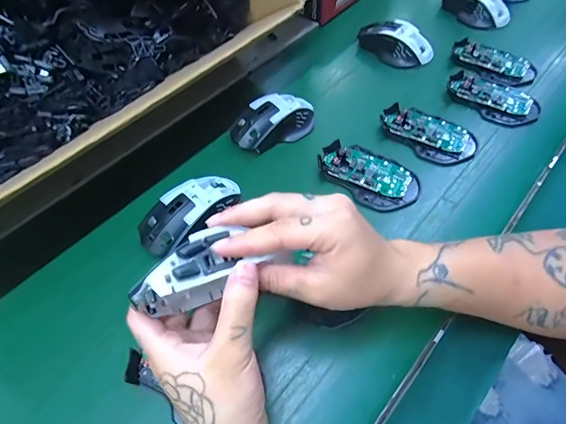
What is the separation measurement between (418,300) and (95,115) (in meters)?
0.37

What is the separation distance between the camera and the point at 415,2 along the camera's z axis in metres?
0.76

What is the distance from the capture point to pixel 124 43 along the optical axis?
44.4 cm

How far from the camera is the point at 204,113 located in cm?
62.5

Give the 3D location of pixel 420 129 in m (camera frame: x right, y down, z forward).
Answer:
(0.170, -0.102, 0.446)

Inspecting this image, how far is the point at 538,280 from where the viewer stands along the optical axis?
27.6 cm

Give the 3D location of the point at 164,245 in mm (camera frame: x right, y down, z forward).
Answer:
(-120, 33, 364)

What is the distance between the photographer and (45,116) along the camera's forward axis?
36.2cm

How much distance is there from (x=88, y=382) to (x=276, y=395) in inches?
7.33

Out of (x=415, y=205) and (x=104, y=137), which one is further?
(x=415, y=205)

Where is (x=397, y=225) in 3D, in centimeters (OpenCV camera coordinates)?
(12.1, 1.5, 38.1)

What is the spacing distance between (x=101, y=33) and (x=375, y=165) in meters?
0.36

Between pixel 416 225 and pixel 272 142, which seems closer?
pixel 416 225

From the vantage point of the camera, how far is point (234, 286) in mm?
226

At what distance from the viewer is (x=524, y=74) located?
20.00 inches

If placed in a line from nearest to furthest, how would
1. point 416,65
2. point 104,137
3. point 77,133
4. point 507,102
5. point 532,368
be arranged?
point 104,137
point 77,133
point 532,368
point 507,102
point 416,65

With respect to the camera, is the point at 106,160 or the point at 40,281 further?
the point at 106,160

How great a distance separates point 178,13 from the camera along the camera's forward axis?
1.551ft

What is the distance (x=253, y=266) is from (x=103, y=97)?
0.29 metres

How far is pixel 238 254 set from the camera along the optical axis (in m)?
0.24

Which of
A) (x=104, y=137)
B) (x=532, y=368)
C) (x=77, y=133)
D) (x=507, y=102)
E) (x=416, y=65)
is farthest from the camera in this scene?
(x=416, y=65)

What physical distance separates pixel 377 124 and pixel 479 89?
151 mm

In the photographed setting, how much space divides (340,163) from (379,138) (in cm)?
8.1
